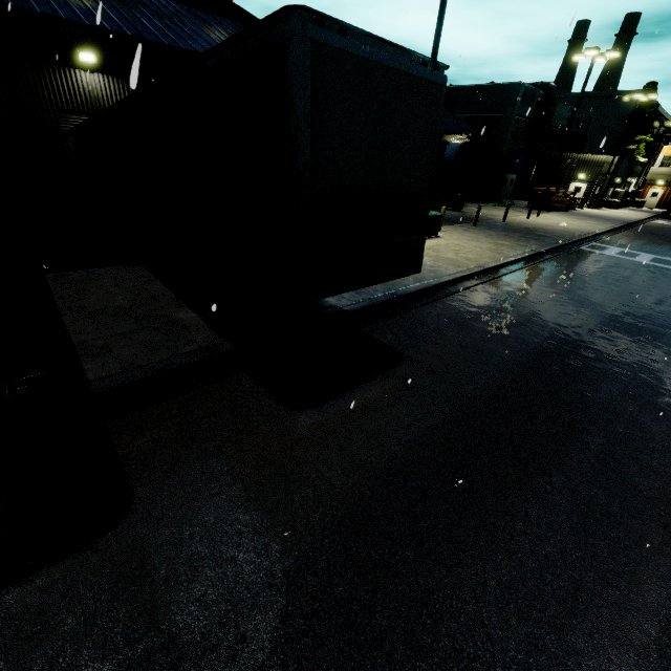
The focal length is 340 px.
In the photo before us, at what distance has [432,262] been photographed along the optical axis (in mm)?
12008

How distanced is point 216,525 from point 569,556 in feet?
12.2

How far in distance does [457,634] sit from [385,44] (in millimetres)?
5972

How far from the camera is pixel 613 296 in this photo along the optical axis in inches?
443

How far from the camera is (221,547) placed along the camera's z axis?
3.30 m

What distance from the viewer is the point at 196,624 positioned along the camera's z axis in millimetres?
2770

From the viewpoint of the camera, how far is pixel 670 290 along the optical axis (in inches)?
486

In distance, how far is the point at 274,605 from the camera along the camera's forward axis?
2928mm

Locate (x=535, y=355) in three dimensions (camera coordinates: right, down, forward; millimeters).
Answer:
(4293, 439, 7211)

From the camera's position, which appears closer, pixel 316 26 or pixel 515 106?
pixel 316 26

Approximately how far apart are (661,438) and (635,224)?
107ft

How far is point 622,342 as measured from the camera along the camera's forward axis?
8.16 m

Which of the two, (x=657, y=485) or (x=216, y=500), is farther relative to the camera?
(x=657, y=485)

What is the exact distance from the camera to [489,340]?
767cm

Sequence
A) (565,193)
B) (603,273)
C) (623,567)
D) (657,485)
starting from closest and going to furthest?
(623,567)
(657,485)
(603,273)
(565,193)

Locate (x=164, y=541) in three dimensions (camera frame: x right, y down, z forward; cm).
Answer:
(-169, 203, 331)

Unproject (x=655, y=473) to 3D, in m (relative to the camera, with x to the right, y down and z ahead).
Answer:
(4.40, 1.89, 4.61)

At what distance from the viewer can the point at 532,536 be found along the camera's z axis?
3.67m

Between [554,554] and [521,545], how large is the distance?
32 cm

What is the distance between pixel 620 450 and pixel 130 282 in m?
10.2

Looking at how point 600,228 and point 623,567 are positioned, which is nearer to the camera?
point 623,567

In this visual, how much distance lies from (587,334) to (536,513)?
6296mm

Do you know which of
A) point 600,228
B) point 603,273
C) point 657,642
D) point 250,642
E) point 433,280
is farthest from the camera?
point 600,228
